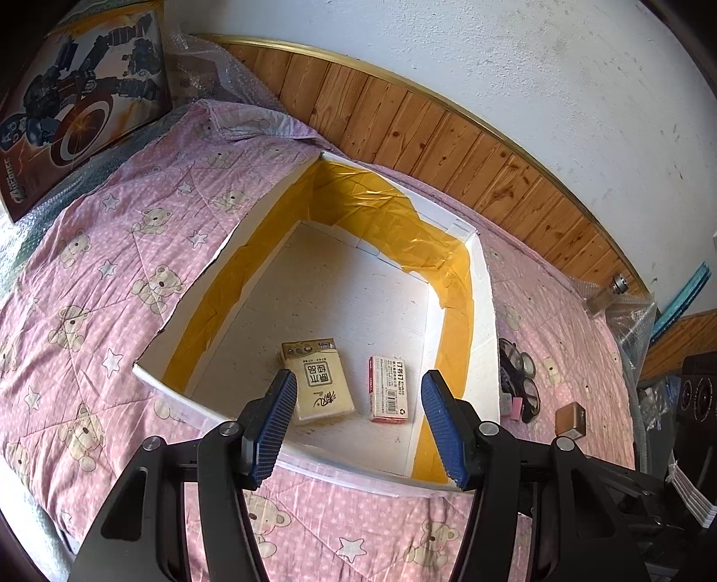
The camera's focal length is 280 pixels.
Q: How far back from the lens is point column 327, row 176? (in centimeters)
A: around 32 centimeters
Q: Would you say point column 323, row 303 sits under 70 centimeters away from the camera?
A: yes
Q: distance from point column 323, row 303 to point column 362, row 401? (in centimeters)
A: around 12 centimeters
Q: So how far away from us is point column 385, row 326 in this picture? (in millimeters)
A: around 337 millimeters
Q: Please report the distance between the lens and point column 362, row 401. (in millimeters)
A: around 268 millimeters
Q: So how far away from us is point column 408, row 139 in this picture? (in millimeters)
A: around 541 millimeters
